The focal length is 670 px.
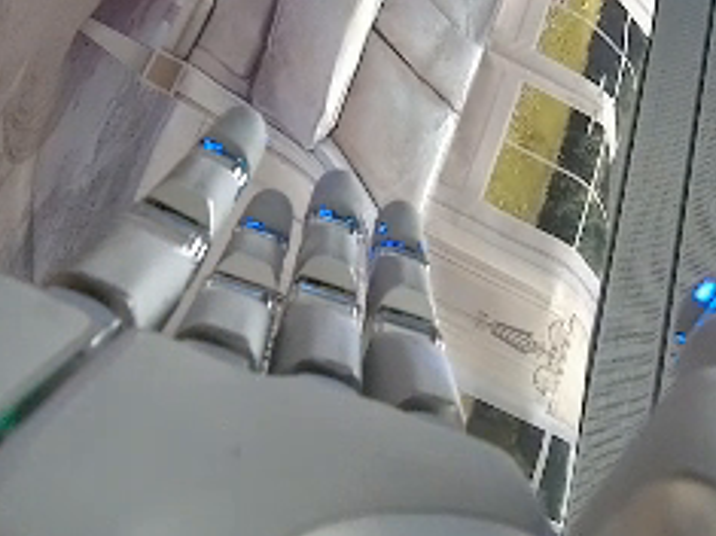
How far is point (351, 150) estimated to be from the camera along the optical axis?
0.648 meters

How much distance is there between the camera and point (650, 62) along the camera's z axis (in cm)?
186.7

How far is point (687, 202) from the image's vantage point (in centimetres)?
156.4

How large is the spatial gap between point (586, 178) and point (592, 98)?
0.316 ft

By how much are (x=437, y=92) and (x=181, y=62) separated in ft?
1.102

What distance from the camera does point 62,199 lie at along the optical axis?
1.552 feet

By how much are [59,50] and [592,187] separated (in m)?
0.583

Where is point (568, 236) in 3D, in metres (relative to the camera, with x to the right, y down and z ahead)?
(0.249, -0.036, 0.770)

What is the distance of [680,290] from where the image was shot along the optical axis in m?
1.486

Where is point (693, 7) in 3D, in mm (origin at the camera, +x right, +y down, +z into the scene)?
(978, -702, 1833)

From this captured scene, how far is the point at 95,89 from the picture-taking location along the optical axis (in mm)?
486

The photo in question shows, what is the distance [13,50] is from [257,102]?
0.549 ft

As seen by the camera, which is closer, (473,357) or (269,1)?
(269,1)

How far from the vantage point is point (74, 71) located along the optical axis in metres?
0.479

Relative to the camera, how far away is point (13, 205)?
462mm

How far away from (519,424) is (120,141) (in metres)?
0.492

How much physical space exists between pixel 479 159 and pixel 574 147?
0.122 meters

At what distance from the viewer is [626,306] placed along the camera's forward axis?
157.0 centimetres

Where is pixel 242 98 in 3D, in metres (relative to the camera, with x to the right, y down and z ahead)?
(-0.089, -0.125, 0.535)
